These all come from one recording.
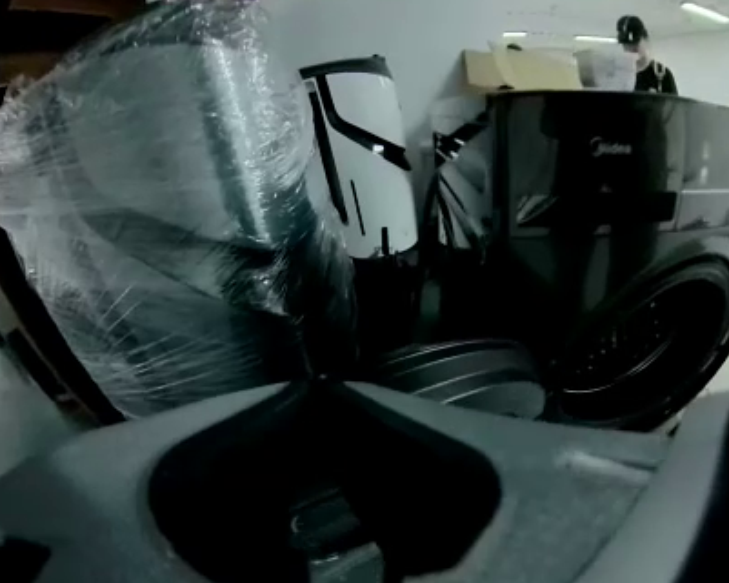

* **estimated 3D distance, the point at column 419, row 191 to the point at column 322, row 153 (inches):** 20.5
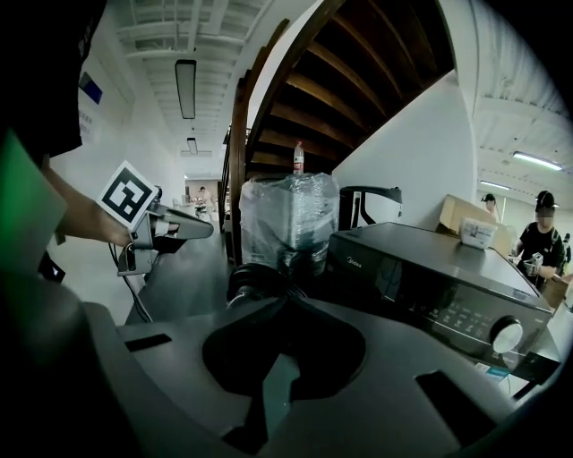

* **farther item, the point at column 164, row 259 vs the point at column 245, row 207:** point at column 164, row 259
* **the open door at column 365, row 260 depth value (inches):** 12.0
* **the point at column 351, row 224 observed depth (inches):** 48.3
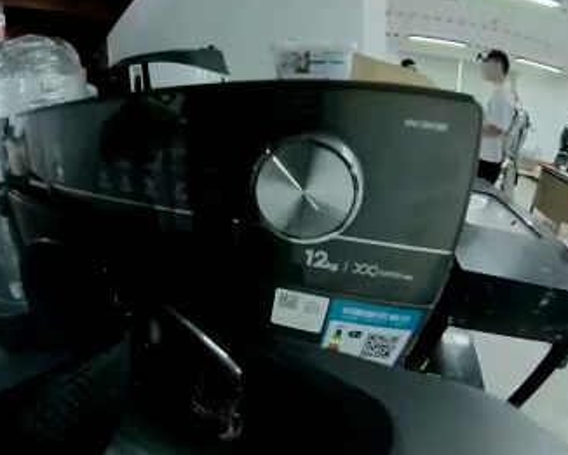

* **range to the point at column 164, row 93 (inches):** 6.3
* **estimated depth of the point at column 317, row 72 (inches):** 19.3
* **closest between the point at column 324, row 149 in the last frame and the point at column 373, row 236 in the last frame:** point at column 324, row 149 in the last frame
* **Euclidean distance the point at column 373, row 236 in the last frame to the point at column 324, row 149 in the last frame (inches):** 2.6
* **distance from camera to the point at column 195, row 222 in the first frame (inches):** 12.0
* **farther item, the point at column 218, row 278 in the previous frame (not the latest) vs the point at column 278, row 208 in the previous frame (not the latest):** point at column 218, row 278 in the previous frame (not the latest)
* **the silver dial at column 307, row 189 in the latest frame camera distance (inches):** 6.2
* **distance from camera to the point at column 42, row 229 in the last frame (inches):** 10.1
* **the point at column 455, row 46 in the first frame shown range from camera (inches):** 43.3
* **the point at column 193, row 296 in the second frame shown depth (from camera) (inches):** 46.8
